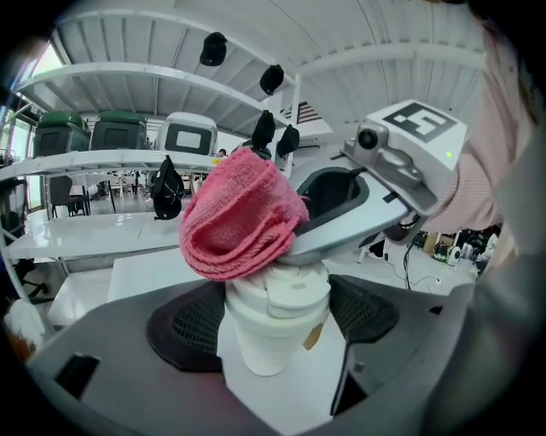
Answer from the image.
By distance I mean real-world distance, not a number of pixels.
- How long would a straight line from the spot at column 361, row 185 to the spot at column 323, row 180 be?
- Around 0.037 metres, point to point.
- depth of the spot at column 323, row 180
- Roughly 0.126 metres from the viewpoint.
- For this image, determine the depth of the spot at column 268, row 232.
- The camera is 0.082 metres from the spot at column 268, row 232.
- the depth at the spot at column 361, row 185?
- The spot at column 361, row 185 sits about 0.104 metres away.
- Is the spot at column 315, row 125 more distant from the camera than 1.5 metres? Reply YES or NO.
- YES
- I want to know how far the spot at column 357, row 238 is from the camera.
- I'd estimate 0.090 metres.
